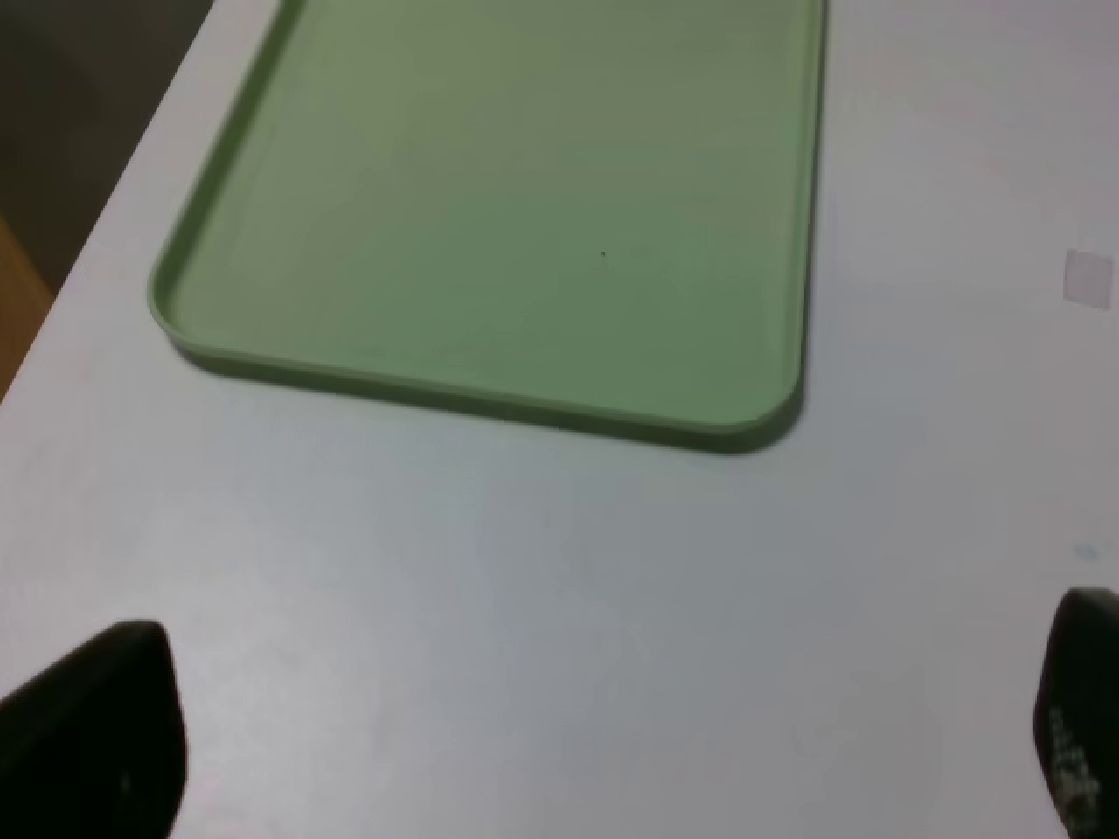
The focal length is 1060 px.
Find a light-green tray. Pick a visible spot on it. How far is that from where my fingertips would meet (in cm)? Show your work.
Where the fingertips would meet: at (597, 684), depth: about 12.4 cm
Light-green tray: at (525, 212), depth: about 45.2 cm
Forward = object depth - fingertip depth = 45.2 - 12.4 = 32.8 cm
Right of the fingertips: about -2.2 cm
Down from the fingertips: about -12.1 cm
Straight-line distance = sqrt(forward^2 + right^2 + down^2) = sqrt(32.8^2 + (-2.2)^2 + (-12.1)^2) = 35.0 cm
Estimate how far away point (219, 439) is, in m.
0.400
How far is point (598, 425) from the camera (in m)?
0.403
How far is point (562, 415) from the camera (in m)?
0.401
